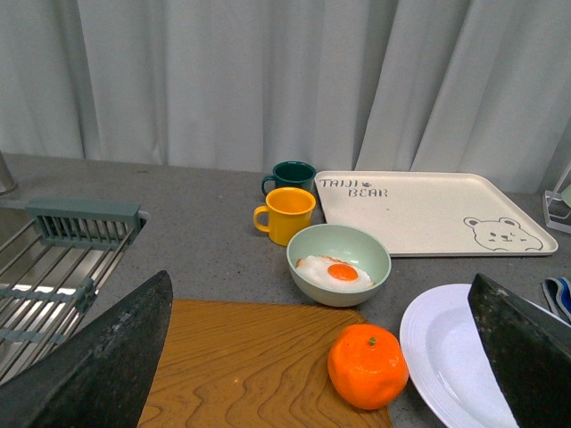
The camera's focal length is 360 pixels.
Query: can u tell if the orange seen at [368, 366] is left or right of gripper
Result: Right.
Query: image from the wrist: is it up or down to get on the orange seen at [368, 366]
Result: Down.
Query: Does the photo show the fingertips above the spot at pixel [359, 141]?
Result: No.
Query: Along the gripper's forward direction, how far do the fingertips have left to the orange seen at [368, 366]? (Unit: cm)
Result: 13.0 cm.
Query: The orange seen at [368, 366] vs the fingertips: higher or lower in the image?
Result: Lower.
